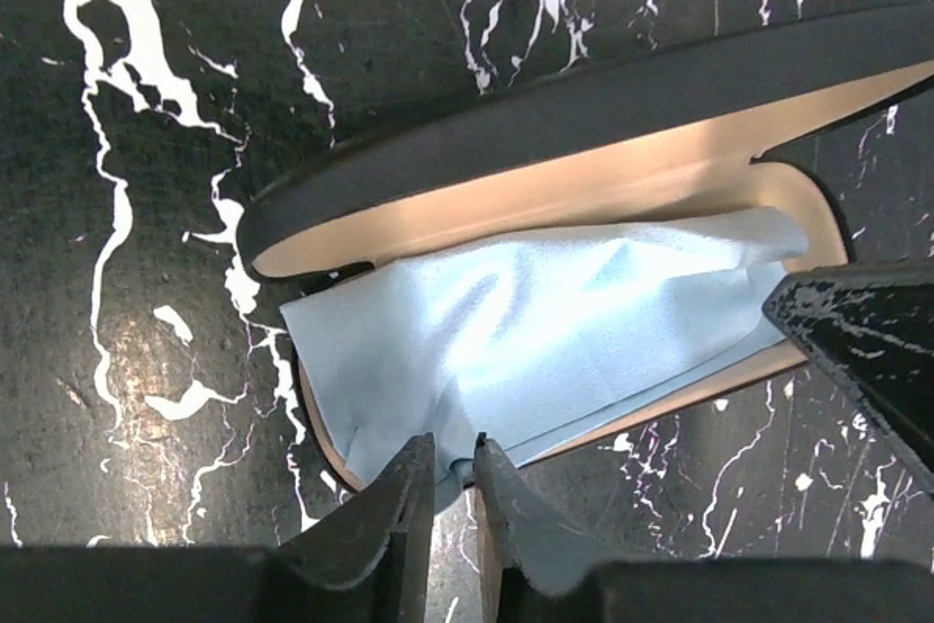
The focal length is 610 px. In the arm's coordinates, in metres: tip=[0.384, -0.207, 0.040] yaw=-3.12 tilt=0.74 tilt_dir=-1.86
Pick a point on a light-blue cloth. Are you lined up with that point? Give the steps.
Light-blue cloth: pixel (526, 338)
Where the gripper would land if lowered vertically: (448, 448)
Gap right in the image ≈ 0.021 m
Gap up in the image ≈ 0.028 m
Image right, in the arm's axes = (cos(yaw), sin(yaw)) = (cos(-3.12), sin(-3.12)) = (-1.000, -0.022)
Image up, in the arm's axes = (-sin(yaw), cos(yaw)) = (0.022, -1.000)
Move = gap right × image right + gap up × image up = 0.021 × (-1.000, -0.022) + 0.028 × (0.022, -1.000) = (-0.020, -0.028) m
Goal = tip + move = (0.384, -0.207) + (-0.020, -0.028) = (0.364, -0.235) m
Length of the move = √((-0.020)² + (-0.028)²) = 0.034 m
Lined up (within 0.02 m)? 0.034 ≥ 0.02, so no
